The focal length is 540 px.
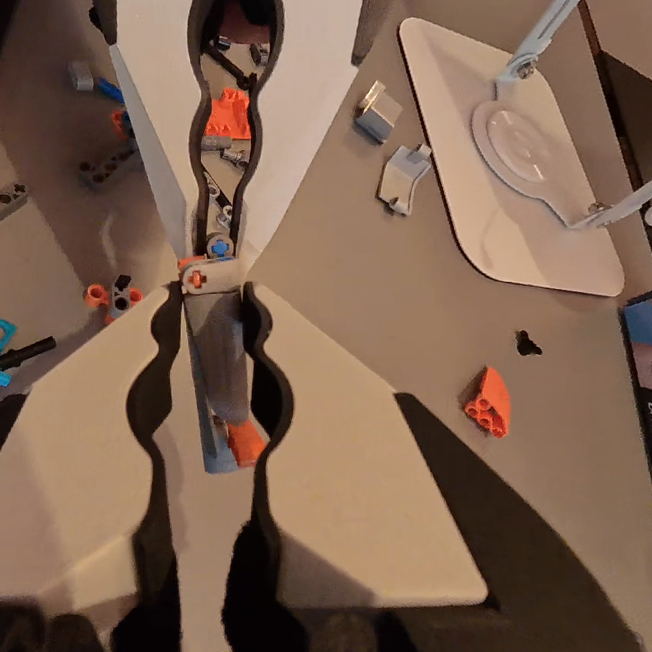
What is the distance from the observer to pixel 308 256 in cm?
29.4

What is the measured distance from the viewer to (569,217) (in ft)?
1.469

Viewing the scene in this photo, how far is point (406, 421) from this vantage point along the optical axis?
0.305ft

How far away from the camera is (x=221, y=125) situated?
0.284 meters

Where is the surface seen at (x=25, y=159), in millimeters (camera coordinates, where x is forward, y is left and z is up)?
(218, 135, 74)

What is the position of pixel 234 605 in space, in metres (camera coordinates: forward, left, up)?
(0.201, 0.037, -0.107)

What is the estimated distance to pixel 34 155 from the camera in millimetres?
222

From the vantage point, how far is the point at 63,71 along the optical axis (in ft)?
0.810

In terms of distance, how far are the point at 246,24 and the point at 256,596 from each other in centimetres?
20.9

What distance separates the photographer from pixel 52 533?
0.206 ft

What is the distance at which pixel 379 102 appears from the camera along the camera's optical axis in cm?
37.5

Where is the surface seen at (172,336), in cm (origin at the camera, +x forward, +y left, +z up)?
(11.5, 3.5, -0.2)

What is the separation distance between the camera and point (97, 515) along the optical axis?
66mm
